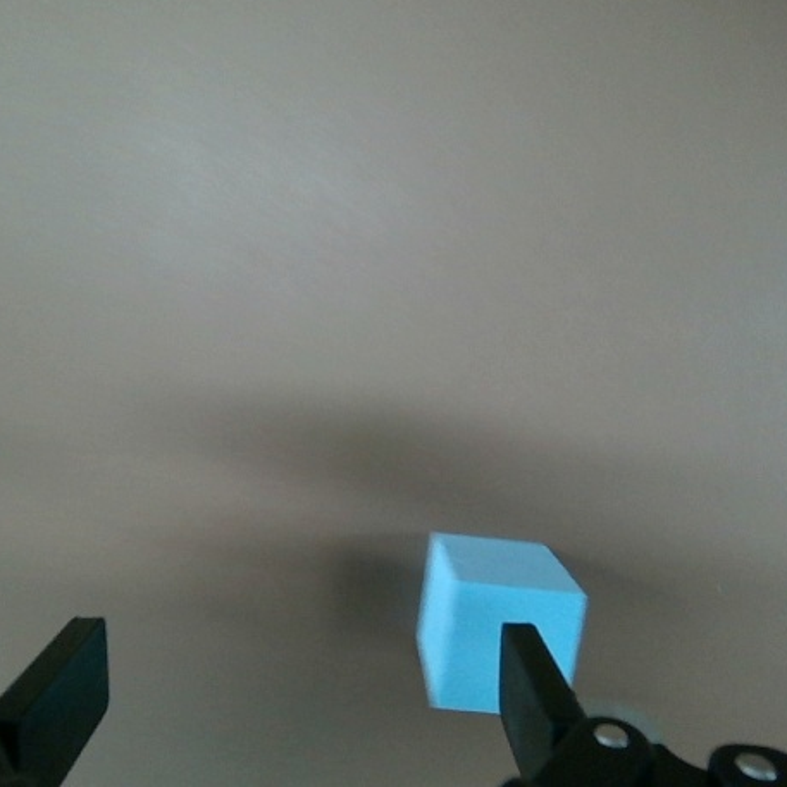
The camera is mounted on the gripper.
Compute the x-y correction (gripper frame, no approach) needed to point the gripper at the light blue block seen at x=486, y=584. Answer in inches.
The alignment correction needed for the light blue block seen at x=486, y=584 in the end effector's frame is 2.6 in to the right and 1.1 in down.
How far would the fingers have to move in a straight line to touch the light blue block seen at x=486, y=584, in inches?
Measured at the fingertips, my distance to the light blue block seen at x=486, y=584 is 4.9 in.
